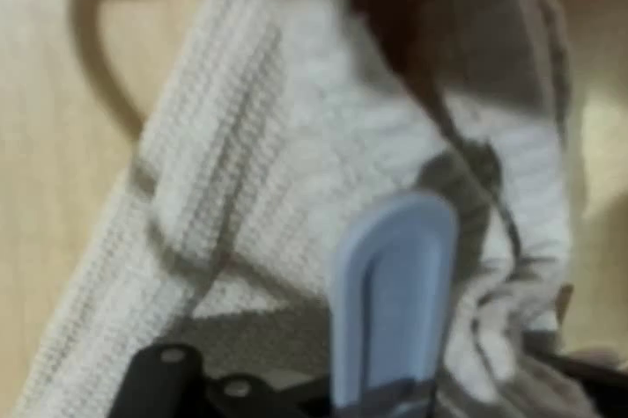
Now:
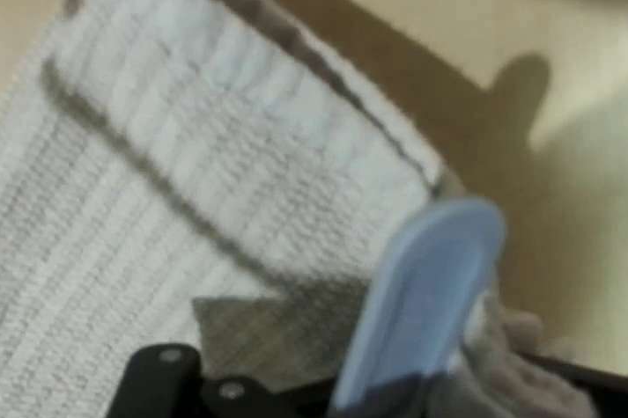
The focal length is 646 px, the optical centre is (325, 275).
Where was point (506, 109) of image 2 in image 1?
out of view
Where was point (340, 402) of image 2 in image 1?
on the gripper
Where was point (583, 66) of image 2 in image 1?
out of view
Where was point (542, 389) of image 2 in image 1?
on the gripper
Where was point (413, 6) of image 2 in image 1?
out of view
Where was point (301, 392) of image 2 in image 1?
on the gripper
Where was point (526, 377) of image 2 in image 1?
on the gripper
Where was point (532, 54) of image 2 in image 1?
out of view
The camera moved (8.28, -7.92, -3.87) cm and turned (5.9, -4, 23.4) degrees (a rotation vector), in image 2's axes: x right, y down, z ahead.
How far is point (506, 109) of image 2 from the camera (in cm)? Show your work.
Match in image 1: out of view, so can't triangulate
Depth ≈ 17.7 cm
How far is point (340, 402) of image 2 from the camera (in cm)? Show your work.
Match in image 1: it moves with the camera, so can't triangulate
Depth ≈ 11.6 cm
